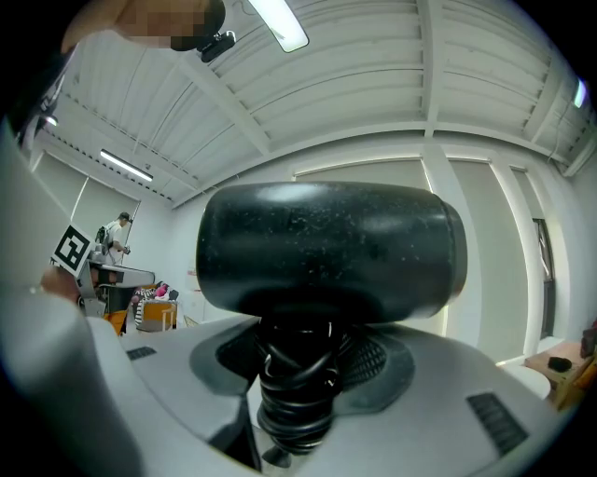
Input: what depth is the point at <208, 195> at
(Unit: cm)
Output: 247 centimeters
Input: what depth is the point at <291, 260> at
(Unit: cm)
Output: 6 centimeters
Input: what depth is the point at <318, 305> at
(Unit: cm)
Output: 7 centimeters
